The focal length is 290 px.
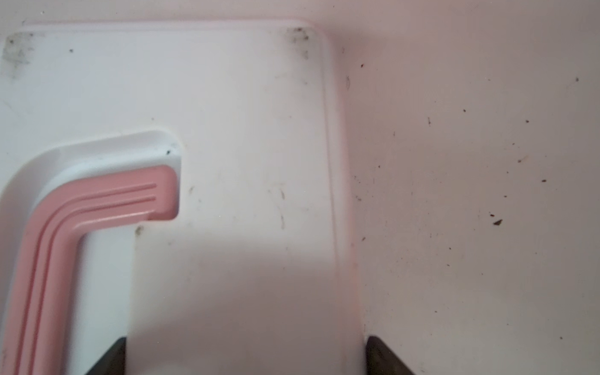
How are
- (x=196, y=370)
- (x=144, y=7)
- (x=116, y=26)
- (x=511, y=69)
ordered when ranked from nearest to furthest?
(x=196, y=370), (x=116, y=26), (x=144, y=7), (x=511, y=69)

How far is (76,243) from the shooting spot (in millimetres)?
92

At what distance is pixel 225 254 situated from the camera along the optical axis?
3.53 inches

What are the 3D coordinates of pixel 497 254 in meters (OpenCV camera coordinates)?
(0.143, 0.047, 0.249)

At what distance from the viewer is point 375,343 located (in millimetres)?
93

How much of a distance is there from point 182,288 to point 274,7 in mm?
264

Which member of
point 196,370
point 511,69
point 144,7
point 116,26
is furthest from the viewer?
point 511,69

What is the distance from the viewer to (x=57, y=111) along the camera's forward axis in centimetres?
9.1

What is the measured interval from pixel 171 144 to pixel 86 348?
74 millimetres

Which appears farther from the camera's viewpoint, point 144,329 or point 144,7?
point 144,7

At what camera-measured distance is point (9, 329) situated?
7.7 centimetres

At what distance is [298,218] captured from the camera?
0.095m

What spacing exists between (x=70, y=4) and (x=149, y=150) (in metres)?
0.255

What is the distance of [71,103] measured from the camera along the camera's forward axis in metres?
0.092

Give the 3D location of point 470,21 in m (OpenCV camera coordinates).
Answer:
(0.152, -0.143, 0.301)

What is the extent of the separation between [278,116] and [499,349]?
231 mm

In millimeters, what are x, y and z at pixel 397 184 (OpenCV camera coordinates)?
(74, -2, 249)

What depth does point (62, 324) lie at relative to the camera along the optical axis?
8.5cm

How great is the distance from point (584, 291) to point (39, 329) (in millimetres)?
338

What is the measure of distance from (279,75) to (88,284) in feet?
0.335

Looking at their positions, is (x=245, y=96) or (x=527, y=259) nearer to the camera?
(x=245, y=96)

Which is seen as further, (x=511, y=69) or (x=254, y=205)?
(x=511, y=69)

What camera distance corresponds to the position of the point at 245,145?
0.330ft
